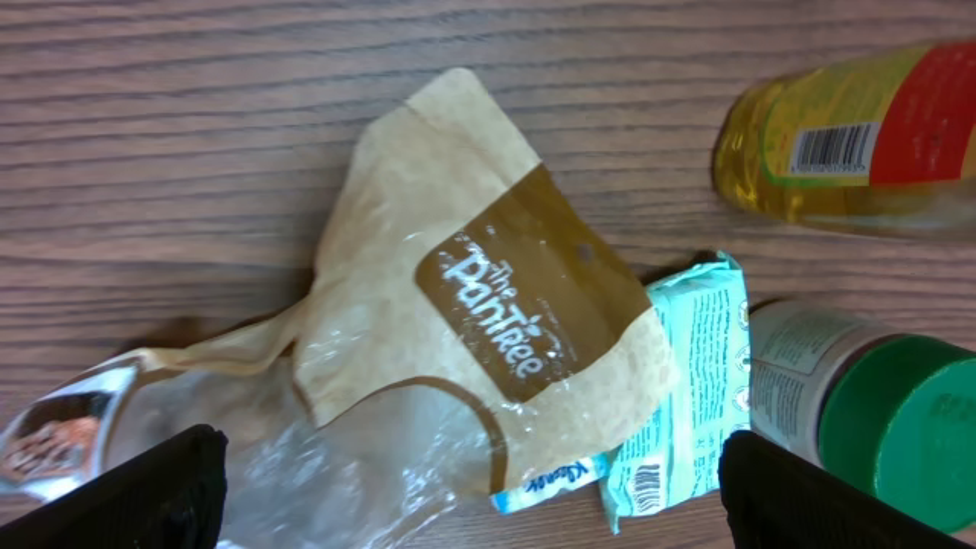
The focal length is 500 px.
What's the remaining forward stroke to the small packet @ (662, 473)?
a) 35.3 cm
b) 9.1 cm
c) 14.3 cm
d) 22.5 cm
b
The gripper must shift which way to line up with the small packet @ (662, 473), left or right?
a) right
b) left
a
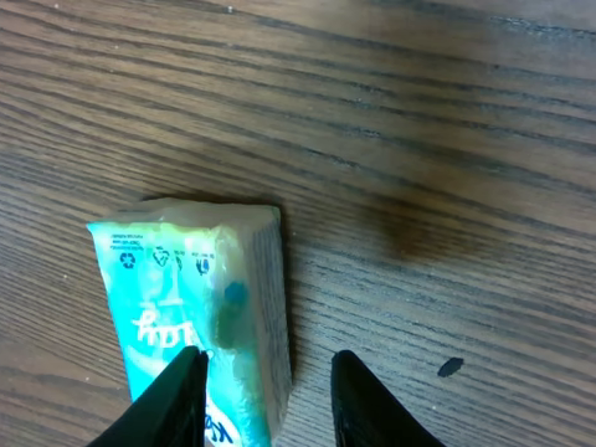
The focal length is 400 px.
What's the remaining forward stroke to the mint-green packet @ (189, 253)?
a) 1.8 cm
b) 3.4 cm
a
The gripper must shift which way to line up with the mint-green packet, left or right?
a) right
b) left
b
